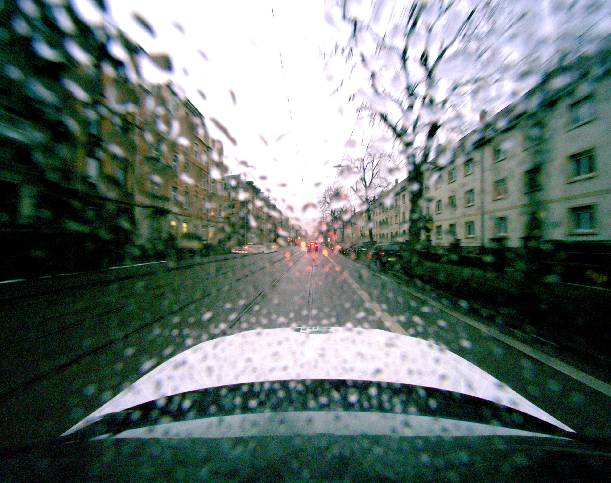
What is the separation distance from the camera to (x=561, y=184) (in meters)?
13.8

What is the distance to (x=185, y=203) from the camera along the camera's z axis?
31.2 m

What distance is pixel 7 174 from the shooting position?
37.2 ft

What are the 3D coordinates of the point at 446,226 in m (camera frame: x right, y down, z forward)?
(15.47, -1.58, 25.89)

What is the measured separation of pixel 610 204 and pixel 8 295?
24266mm

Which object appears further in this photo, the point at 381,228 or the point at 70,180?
the point at 381,228

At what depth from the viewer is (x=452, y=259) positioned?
47.8 ft

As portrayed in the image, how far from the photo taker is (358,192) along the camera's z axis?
899 inches

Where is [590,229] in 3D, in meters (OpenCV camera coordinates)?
(15.26, -0.59, 12.41)

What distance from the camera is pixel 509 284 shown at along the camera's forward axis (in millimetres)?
5091

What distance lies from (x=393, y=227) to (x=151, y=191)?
125ft

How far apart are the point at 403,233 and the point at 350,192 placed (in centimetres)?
1879

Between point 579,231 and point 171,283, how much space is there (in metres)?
21.0

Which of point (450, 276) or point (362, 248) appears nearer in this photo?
point (450, 276)

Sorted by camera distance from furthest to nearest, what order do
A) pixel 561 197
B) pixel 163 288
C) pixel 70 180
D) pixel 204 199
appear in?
pixel 204 199 → pixel 70 180 → pixel 561 197 → pixel 163 288

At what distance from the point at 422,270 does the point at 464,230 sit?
58.6ft

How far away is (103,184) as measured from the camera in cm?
1837

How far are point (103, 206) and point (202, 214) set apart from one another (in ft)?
53.6

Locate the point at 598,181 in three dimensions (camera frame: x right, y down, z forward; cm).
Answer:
(1510, -301, 1197)

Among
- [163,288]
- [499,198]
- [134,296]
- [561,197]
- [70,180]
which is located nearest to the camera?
[134,296]

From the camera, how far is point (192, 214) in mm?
32064

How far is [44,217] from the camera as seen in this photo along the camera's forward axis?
591 inches
